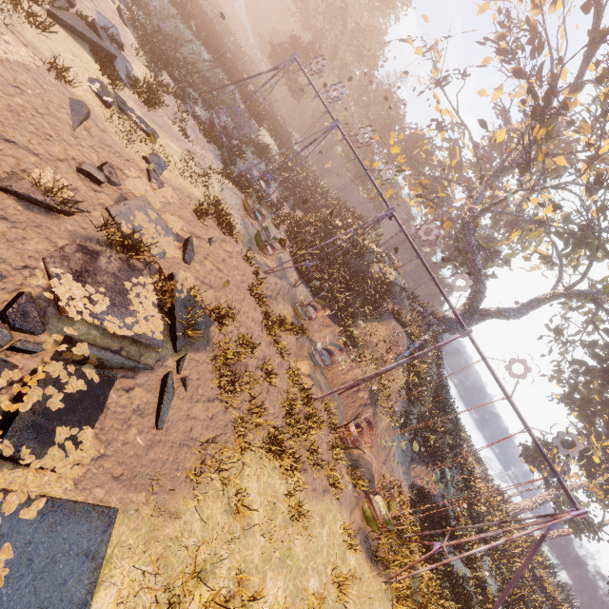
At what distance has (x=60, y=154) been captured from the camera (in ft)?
22.8

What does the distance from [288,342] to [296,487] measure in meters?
5.66

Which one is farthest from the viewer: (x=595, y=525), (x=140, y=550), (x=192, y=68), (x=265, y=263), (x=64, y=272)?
(x=595, y=525)

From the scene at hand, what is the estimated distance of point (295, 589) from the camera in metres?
6.53

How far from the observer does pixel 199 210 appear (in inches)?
429

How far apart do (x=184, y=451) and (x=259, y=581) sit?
114 inches

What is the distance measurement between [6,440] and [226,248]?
9017mm

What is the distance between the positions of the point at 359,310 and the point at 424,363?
703 centimetres

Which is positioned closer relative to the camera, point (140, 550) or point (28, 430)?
point (28, 430)

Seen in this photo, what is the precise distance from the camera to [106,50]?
10.4 m

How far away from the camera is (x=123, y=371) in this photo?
18.5ft

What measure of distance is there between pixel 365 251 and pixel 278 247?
20.5ft

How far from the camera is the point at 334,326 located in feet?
61.0

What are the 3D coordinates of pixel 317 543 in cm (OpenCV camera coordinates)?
(33, 616, 784)

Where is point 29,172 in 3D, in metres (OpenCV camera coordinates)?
(-5.45, -2.62, 6.05)

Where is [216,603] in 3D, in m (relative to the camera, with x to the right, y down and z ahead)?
(-1.42, 4.83, 4.92)

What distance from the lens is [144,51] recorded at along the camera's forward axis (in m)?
14.5

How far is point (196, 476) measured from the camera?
5535 millimetres

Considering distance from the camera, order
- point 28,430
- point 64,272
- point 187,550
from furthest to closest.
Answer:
1. point 64,272
2. point 187,550
3. point 28,430

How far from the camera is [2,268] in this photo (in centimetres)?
477

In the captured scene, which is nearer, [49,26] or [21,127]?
[21,127]

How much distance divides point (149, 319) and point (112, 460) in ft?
8.86

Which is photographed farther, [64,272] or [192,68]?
[192,68]
